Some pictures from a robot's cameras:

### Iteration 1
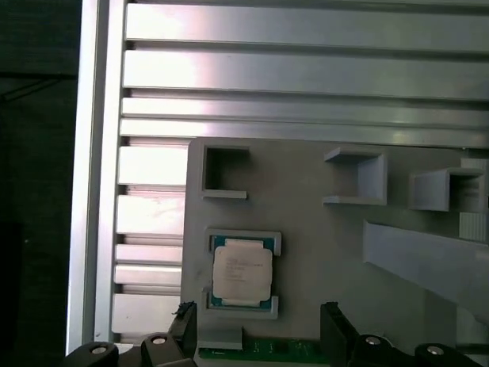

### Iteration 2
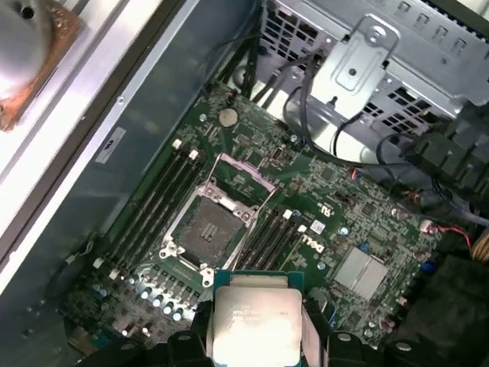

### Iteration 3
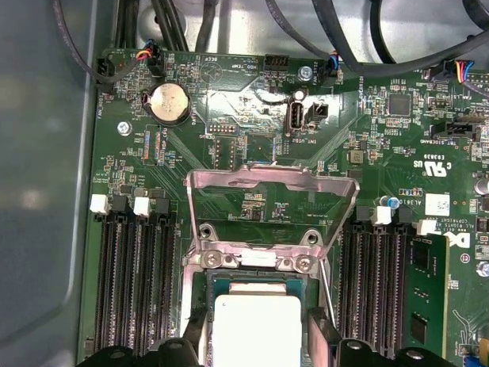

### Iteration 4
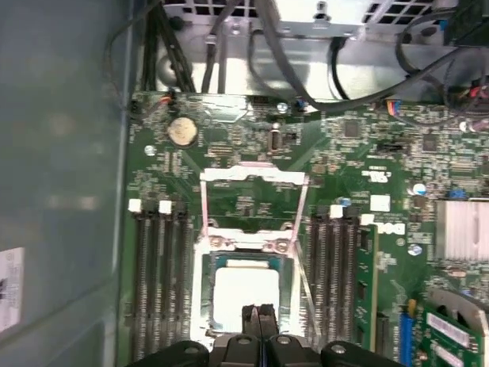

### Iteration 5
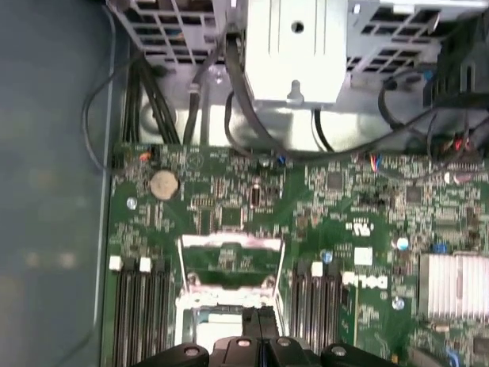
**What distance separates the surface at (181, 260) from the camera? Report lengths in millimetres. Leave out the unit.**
220

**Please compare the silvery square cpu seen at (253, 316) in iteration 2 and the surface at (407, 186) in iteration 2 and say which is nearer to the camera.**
silvery square cpu seen at (253, 316) in iteration 2

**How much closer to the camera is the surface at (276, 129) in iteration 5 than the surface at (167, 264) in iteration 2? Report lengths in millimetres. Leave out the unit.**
88

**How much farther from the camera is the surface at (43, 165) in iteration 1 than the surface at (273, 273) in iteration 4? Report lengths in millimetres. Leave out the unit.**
873

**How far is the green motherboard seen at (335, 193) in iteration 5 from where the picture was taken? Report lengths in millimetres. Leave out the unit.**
229

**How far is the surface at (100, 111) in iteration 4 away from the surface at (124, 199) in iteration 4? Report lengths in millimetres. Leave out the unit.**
66

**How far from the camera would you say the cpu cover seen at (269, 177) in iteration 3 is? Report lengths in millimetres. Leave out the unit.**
166

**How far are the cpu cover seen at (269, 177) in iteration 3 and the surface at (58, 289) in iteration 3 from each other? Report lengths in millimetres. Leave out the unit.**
115

